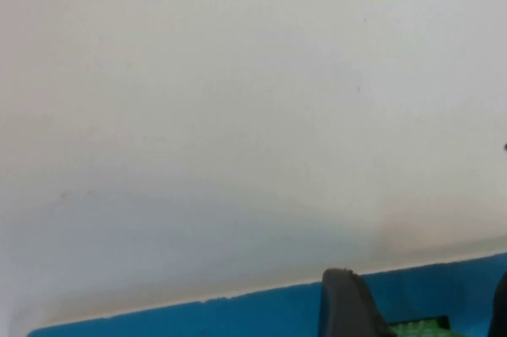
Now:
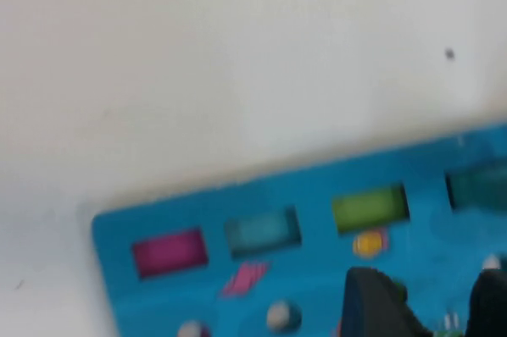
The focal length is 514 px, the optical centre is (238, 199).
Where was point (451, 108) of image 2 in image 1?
[497, 230]
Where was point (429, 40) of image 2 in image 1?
[472, 141]
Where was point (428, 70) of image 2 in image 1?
[470, 179]
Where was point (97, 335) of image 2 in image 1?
out of view
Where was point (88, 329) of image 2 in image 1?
out of view
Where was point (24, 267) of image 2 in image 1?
out of view
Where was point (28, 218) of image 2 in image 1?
out of view
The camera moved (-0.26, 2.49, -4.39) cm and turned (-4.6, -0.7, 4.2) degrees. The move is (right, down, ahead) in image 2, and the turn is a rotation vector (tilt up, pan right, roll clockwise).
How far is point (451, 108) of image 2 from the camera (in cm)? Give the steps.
Match in image 1: (497, 230)
Lens distortion: small
Without the rotation = (497, 230) rotated by (4.6, 0.7, -4.2) degrees = (505, 169)
Disparity in y = 169 - 108 = 61 px
Pixels from centre = 169 - 199 = -30 px
Depth = (focal length × move down - pixels from centre × move ahead) / disparity = (514 × 2.49 - (-30) × (-4.39)) / 61 = (1279.86 - 131.7) / 61 = 1148.16 / 61 = 18.8 cm
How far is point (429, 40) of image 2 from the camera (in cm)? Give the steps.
Match in image 1: (472, 141)
Lens distortion: small
Without the rotation = (472, 141) rotated by (4.6, 0.7, -4.2) degrees = (476, 81)
Disparity in x = 476 - 429 = 47 px
Pixels from centre = 476 - 238 = 238 px
Depth = (focal length × move right - pixels from centre × move ahead) / disparity = (514 × (-0.26) - 238 × (-4.39)) / 47 = (-133.64 - (-1044.82)) / 47 = 911.18 / 47 = 19.4 cm
